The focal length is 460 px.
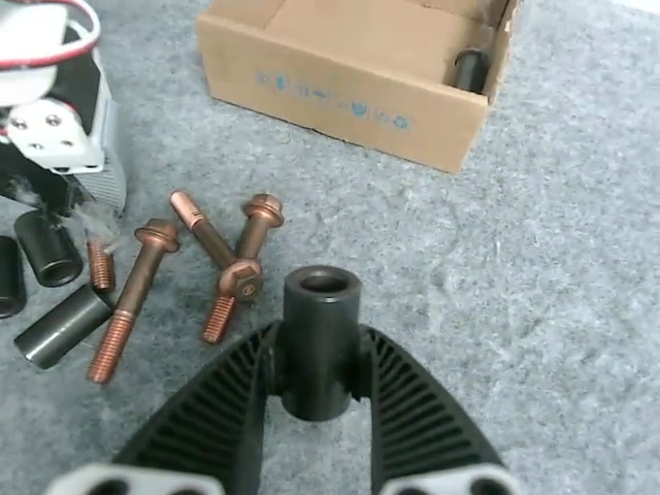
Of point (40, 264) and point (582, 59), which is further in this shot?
point (582, 59)

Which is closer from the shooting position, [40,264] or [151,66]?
[40,264]

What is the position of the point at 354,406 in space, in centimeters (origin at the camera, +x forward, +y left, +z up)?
(18.9, -0.5, -6.5)

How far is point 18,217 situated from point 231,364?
18.6 cm

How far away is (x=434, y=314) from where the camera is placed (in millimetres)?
213

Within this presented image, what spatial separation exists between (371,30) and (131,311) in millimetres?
246

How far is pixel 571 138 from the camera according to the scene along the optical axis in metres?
0.281

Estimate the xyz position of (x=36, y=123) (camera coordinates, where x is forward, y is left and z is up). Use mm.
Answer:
(157, 103, 42)

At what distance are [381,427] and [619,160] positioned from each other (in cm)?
25.4

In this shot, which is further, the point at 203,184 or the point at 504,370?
the point at 203,184

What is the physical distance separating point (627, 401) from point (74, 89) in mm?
248

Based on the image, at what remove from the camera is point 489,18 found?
1.094ft

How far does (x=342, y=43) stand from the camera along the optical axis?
31.5 centimetres

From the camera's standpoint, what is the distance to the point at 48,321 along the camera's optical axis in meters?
0.188

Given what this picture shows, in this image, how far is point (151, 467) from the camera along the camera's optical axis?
0.076 meters

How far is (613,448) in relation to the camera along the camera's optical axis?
7.37 inches

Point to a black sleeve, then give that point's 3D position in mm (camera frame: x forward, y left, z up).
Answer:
(320,308), at (111, 5, -15)

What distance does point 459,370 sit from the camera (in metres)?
0.200
